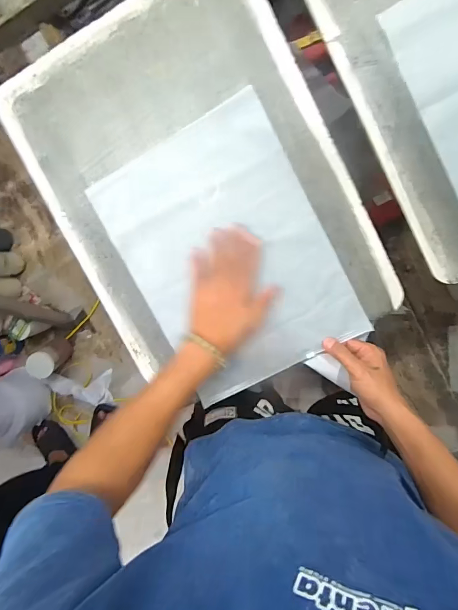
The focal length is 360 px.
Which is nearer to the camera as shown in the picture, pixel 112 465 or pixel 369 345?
pixel 112 465

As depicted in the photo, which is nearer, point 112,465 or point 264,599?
point 264,599

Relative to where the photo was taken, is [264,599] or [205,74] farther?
[205,74]

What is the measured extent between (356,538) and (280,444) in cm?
17.9

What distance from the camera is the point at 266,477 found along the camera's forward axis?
1.230 feet

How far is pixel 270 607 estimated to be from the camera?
0.717 ft

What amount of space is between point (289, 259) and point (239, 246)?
8.1 centimetres

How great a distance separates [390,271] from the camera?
52.3cm

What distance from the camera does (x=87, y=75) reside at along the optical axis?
0.500 meters

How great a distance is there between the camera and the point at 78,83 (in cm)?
50.3

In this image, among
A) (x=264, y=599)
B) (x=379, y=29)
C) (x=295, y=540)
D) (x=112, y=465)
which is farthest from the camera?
(x=379, y=29)

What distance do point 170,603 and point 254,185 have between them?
461 millimetres

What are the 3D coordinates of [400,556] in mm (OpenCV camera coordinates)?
(129, 189, 284)

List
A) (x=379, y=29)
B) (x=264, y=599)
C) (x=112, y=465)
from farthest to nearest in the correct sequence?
(x=379, y=29), (x=112, y=465), (x=264, y=599)

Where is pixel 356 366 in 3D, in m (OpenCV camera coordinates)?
(0.174, 0.083, 0.510)

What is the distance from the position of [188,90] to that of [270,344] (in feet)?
1.269

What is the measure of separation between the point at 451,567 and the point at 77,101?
26.05 inches

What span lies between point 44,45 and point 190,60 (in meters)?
0.230

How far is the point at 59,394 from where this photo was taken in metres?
1.378

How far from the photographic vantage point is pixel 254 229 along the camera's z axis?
532mm

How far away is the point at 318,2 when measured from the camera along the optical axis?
1.523 feet

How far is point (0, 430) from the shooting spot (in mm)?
1263

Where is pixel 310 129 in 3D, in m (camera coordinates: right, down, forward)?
(0.110, -0.241, 0.497)
